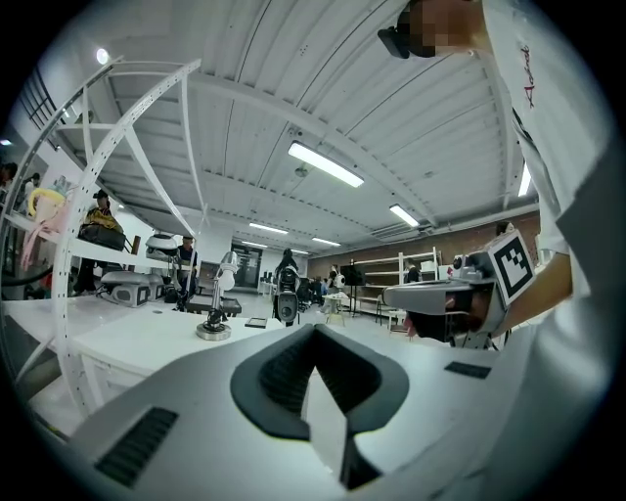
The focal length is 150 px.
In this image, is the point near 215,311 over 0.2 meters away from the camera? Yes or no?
yes
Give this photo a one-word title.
Workshop
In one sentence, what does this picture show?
A fisheye view from a gripper shows a bright indoor workspace with white tables, metal shelving, several people in the background and someone in a white top close by on the right.
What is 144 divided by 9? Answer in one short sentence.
144 divided by 9 is 16.
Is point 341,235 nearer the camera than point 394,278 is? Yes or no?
no
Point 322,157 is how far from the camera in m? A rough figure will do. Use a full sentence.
Relative to the camera, point 322,157 sits at a depth of 1.6 meters.
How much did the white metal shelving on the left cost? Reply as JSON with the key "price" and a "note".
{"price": null, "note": "The photo doesn't show what the shelving cost, so I can't tell."}
